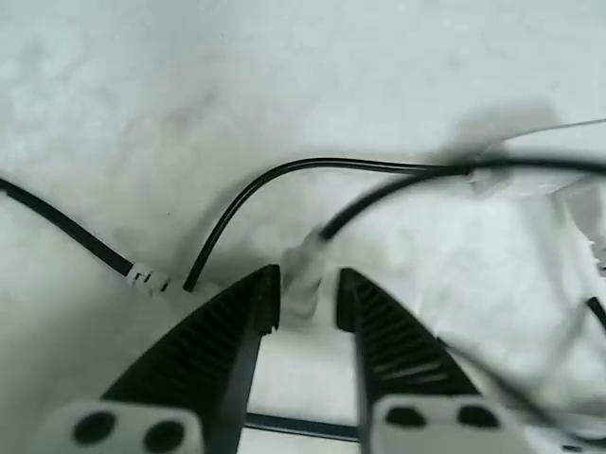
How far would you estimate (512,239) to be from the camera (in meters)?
0.180

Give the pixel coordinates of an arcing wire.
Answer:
[248,187]

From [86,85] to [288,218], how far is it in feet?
0.323

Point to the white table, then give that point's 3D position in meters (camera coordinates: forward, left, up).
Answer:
(285, 77), at (0.186, 0.011, 0.066)

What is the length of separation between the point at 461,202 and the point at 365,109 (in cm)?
5.8

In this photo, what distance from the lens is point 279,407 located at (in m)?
0.155

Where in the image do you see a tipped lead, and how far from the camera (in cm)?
[147, 276], 15.9 cm

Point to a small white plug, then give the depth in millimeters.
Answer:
(305,258), 168 millimeters

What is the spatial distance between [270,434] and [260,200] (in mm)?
87

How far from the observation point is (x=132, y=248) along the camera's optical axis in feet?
0.531

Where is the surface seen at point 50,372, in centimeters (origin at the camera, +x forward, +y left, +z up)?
(14.9, 9.1, -5.1)

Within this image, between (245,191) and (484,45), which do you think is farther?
(484,45)

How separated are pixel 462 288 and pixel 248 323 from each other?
10.0cm

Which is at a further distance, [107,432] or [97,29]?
[97,29]

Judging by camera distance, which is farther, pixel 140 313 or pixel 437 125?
pixel 437 125

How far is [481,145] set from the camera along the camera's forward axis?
190mm

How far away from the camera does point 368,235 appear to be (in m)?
0.174

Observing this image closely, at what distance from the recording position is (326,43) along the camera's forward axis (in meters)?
0.193

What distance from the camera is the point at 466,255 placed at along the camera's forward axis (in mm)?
177

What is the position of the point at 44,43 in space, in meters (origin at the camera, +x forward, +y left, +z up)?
(0.176, 0.111, 0.076)

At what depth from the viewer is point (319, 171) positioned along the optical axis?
178mm
